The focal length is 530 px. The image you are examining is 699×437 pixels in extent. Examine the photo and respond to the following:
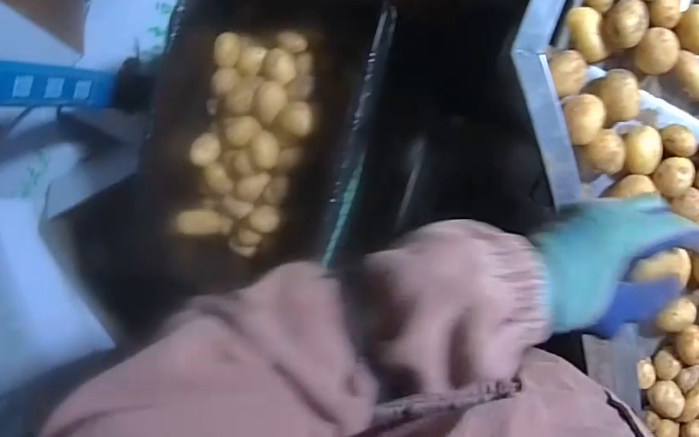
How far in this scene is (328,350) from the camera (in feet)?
1.002

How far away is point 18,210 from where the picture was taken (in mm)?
982

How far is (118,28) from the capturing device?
0.983m

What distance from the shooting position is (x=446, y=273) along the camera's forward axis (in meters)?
0.292

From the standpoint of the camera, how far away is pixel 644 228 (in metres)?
0.299

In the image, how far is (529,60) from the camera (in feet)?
1.278

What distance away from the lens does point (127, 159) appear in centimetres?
107.9

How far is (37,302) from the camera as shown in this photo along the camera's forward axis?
95.7 cm

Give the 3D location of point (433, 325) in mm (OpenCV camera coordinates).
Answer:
(47, 60, 289)

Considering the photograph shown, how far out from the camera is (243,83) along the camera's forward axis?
2.233 feet

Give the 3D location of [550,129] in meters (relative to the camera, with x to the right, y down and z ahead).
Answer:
(0.160, -0.068, 0.392)
